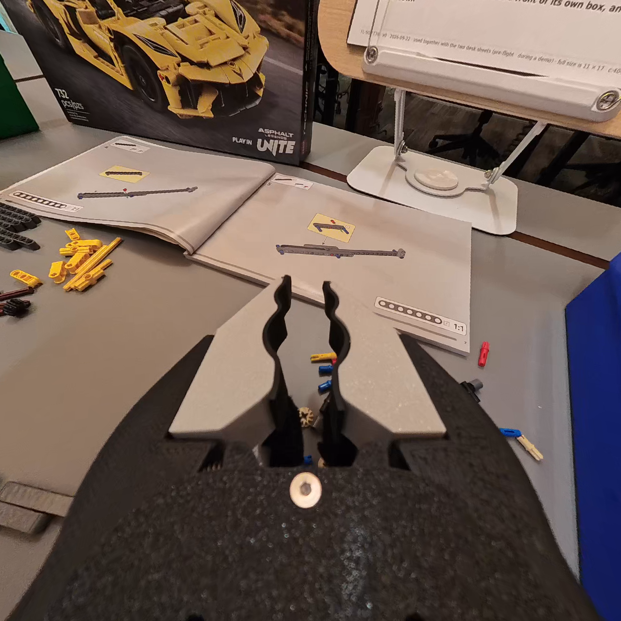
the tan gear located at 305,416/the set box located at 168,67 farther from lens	set box
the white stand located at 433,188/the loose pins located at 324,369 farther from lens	white stand
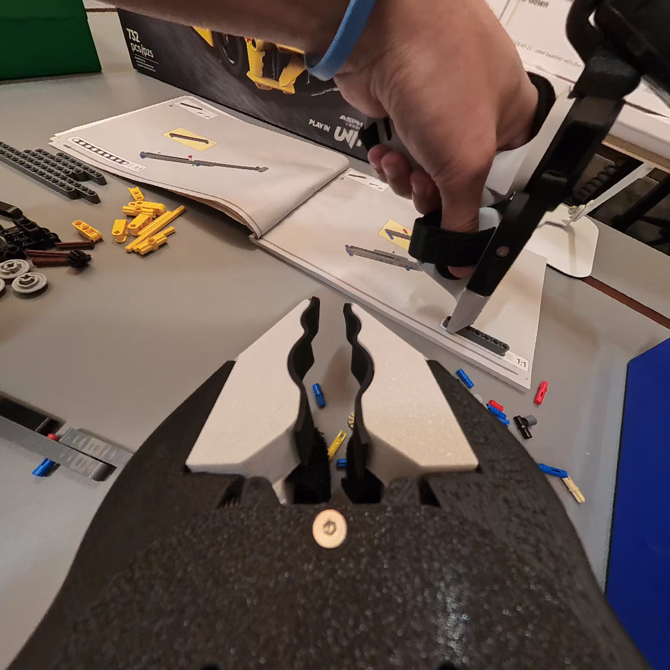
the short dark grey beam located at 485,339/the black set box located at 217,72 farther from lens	black set box
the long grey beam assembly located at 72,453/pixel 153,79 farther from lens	pixel 153,79
